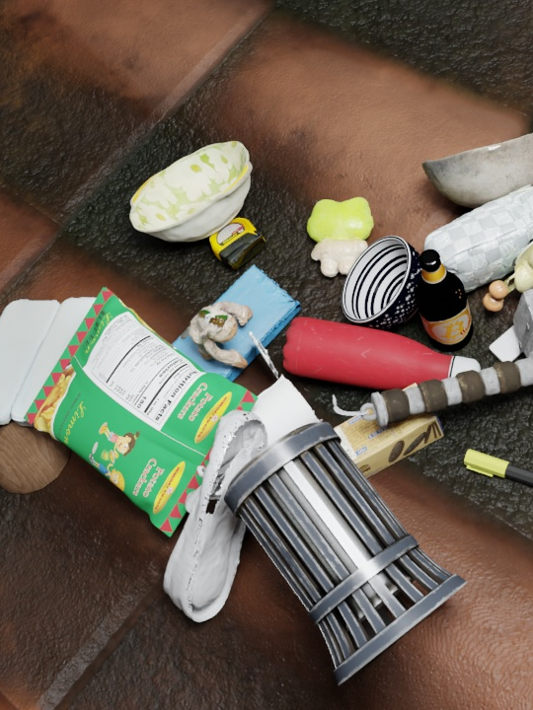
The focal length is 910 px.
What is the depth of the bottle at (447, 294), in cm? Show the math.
Opposite edges: (430, 248), (452, 351)
Physical size parallel to the image plane ≈ 12.3 cm
Apparent size = √((452 - 430)² + (351 - 248)²) = 105 px
Depth = focal length × physical size / apparent size = 910 × 12.3 / 105 = 106.6 cm
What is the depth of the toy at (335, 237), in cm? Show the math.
Opposite edges: (329, 199), (330, 277)
Physical size parallel to the image plane ≈ 10.6 cm
Apparent size = √((330 - 329)² + (277 - 199)²) = 78 px
Depth = focal length × physical size / apparent size = 910 × 10.6 / 78 = 123.7 cm
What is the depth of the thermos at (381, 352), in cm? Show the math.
Opposite edges: (285, 334), (480, 367)
Physical size parallel to the image plane ≈ 24.2 cm
Apparent size = √((480 - 285)² + (367 - 334)²) = 198 px
Depth = focal length × physical size / apparent size = 910 × 24.2 / 198 = 111.2 cm
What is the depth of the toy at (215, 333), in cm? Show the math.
Opposite edges: (232, 302), (232, 366)
Physical size parallel to the image plane ≈ 7.9 cm
Apparent size = 366 - 302 = 64 px
Depth = focal length × physical size / apparent size = 910 × 7.9 / 64 = 112.3 cm
